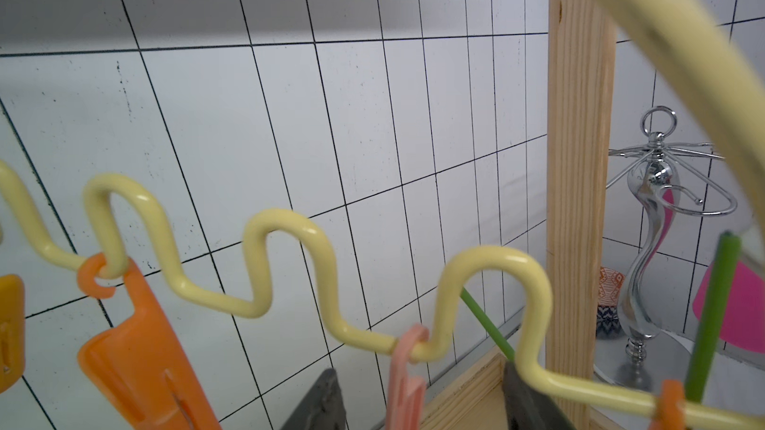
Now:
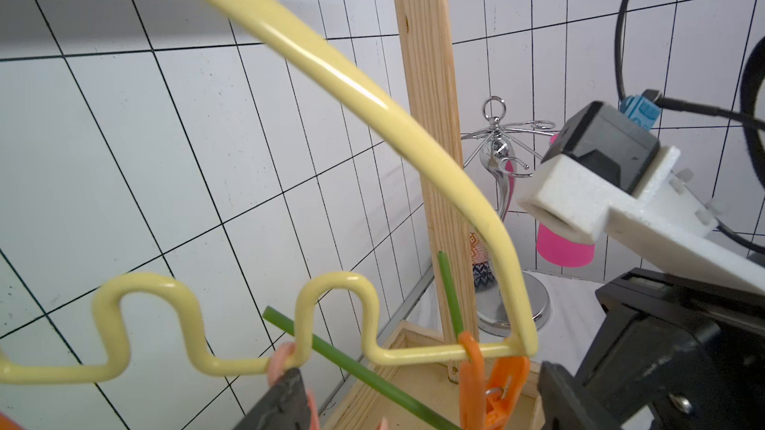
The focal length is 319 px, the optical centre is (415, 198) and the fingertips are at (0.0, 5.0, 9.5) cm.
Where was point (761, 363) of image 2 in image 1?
out of view
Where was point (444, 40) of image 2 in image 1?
[606, 32]
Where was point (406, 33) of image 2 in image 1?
[558, 23]
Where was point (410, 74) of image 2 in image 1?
[555, 73]
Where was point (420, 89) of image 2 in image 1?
[564, 90]
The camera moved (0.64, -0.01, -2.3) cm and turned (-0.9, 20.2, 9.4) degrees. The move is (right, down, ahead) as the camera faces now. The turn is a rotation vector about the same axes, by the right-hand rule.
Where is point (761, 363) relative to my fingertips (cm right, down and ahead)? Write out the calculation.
In image 1: out of view, so can't triangulate
Estimated depth ≈ 10.4 cm
Right of the camera ≈ 11.3 cm
Down from the camera ≈ 5.1 cm
From the fingertips = (right, down, depth) − fingertips = (11.3, 5.1, 10.4) − (0.0, 5.0, 9.5) = (11.3, 0.1, 0.9) cm
Is that point where the fingertips would close? no
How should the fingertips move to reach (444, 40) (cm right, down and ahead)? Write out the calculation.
In image 1: (606, 32)
Lens distortion: small, but non-square pixels can throw off triangulation
Estimated depth ≈ 27.6 cm
Right of the camera ≈ 2.5 cm
Down from the camera ≈ -12.8 cm
From the fingertips = (right, down, depth) − fingertips = (2.5, -12.8, 27.6) − (0.0, 5.0, 9.5) = (2.5, -17.8, 18.1) cm
Is that point where the fingertips would close? no
